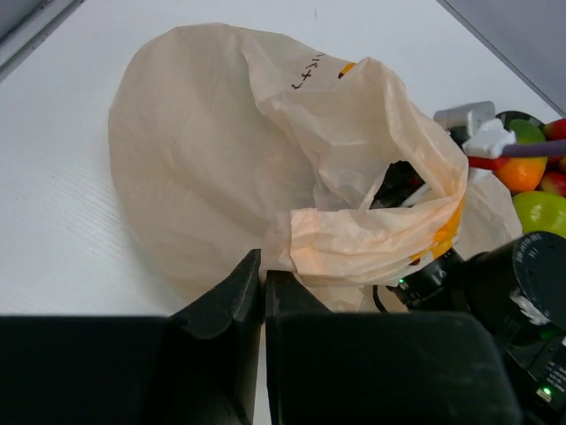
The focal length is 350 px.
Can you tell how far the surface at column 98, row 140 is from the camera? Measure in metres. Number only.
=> 0.311
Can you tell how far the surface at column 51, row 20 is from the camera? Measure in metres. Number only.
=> 0.324
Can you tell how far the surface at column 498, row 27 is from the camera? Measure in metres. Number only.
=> 0.560
